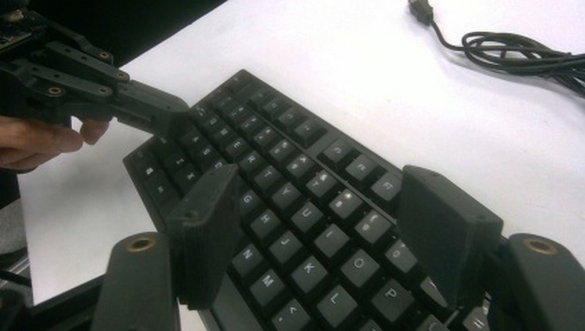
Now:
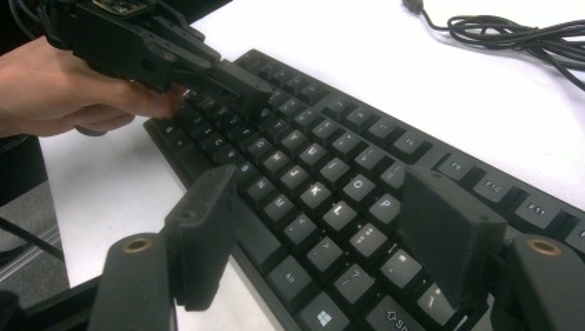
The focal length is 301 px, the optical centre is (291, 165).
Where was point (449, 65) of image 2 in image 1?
[464, 94]
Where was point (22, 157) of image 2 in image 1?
hidden
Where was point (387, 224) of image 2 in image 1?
[393, 323]
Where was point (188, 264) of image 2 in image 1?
on the gripper
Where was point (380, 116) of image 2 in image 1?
[385, 168]
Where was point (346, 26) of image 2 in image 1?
[347, 39]
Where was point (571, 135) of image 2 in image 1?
out of view
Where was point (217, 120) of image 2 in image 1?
[201, 162]
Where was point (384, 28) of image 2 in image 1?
[389, 42]
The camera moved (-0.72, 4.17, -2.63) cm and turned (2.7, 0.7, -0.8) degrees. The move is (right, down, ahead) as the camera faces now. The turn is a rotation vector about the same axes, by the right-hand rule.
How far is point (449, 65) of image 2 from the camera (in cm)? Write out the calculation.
Match in image 1: (464, 94)
Lens distortion: small
Without the rotation = (464, 94) rotated by (-2.7, -0.7, 0.8) degrees = (458, 112)
Parallax in y = 112 - 65 = 47 px
Pixels from centre = 112 - 165 = -53 px
Depth = (focal length · move down - pixels from centre · move ahead) / parallax = (301 · 4.17 - (-53) · (-2.63)) / 47 = (1255.17 - 139.39) / 47 = 1115.78 / 47 = 23.7 cm
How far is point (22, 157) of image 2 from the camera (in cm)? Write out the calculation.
Match in image 1: hidden, so can't triangulate
Depth ≈ 101.8 cm
